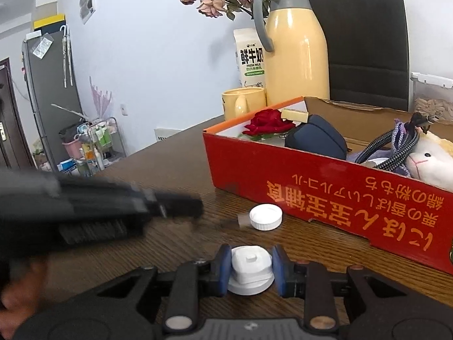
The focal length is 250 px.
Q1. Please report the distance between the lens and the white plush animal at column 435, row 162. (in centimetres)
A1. 18

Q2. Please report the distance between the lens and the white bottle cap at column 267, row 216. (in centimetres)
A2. 22

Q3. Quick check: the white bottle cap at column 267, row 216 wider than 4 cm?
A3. no

